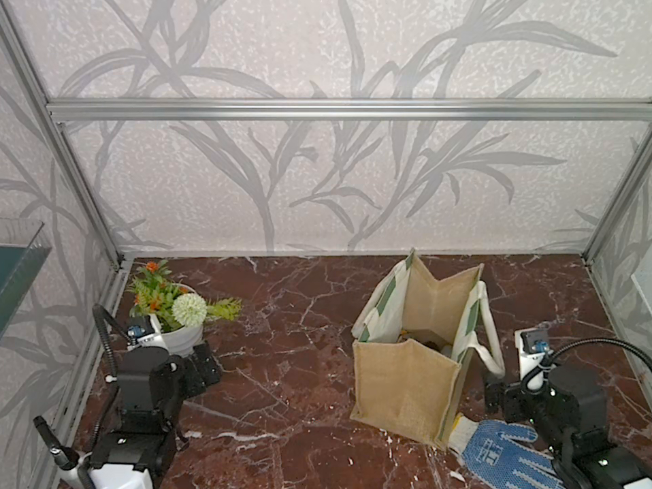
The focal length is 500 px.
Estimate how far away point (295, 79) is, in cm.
93.9
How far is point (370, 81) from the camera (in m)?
0.95
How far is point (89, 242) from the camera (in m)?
1.18
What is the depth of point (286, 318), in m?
1.12
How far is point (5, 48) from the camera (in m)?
0.85
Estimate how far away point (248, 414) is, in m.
0.96
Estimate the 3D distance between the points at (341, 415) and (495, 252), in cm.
59.7
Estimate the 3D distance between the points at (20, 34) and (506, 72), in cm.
86.2
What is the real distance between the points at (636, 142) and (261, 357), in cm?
90.0
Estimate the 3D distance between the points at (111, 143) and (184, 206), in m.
0.20
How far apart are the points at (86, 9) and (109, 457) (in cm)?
73.7
